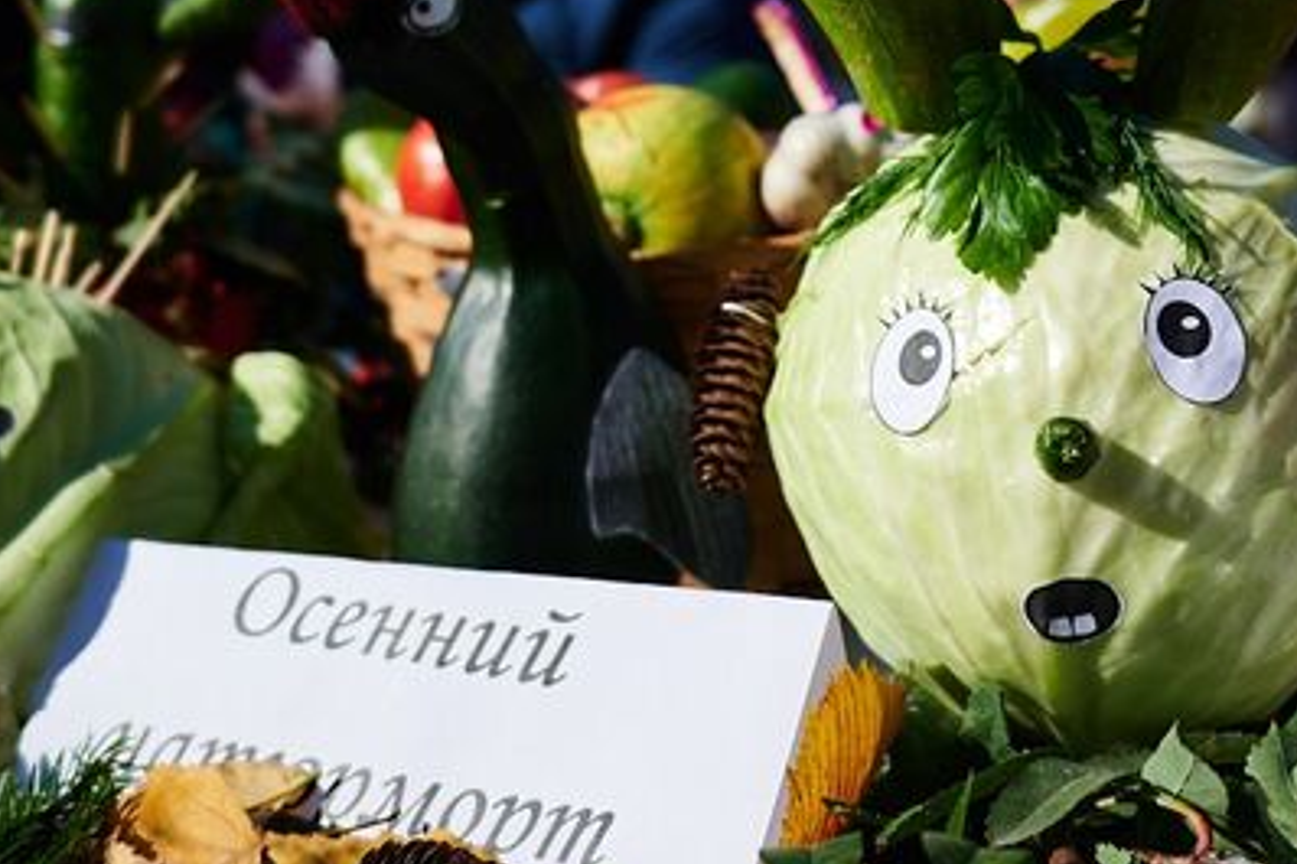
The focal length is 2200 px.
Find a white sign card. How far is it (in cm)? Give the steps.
Position in the image: (464, 702)
Edges: (66, 643), (790, 754)
Span in the image = √((790 − 66)² + (754 − 643)²) = 732 px
Actual span ≈ 15.1 cm
Depth = focal length × actual span ÷ span in the image = 2200 × 15.1 ÷ 732 = 45.4 cm
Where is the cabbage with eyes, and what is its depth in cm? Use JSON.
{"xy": [1106, 445], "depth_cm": 41.4}
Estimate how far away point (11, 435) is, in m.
0.513
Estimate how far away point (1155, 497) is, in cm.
41.6
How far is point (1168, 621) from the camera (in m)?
0.422
